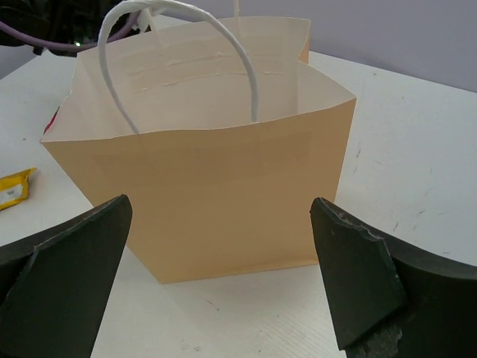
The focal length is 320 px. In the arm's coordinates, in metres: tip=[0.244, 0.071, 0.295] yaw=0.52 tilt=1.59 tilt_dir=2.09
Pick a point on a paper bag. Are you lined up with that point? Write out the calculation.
Paper bag: pixel (222, 185)
Going straight down, the gripper lands at: (255, 344)
Error right in the picture ~ -0.013 m
Error up in the picture ~ 0.073 m
Picture right, in the arm's axes = (cos(yaw), sin(yaw)) = (cos(0.52), sin(0.52)) = (0.868, 0.497)
Picture up, in the arm's axes = (-sin(yaw), cos(yaw)) = (-0.497, 0.868)
Move = error right * picture right + error up * picture up = -0.013 * (0.868, 0.497) + 0.073 * (-0.497, 0.868) = (-0.048, 0.057) m
New position = tip + move = (0.244, 0.071) + (-0.048, 0.057) = (0.196, 0.128) m
Distance to move = sqrt((-0.048)**2 + 0.057**2) = 0.075 m
Lined up (within 0.02 m)? 0.075 >= 0.02, so no
